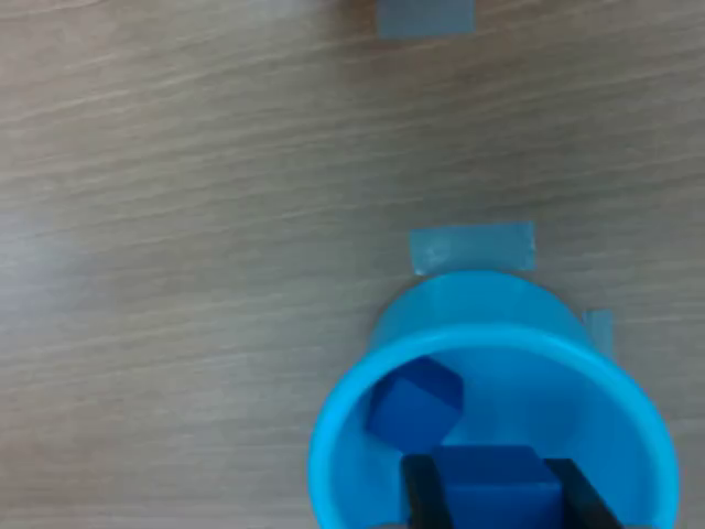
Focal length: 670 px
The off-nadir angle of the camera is 20°.
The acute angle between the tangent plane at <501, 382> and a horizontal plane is 2°.
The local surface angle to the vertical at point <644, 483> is 12°.
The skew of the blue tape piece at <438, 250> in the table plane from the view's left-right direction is 6°.
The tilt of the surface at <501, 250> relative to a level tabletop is 1°.
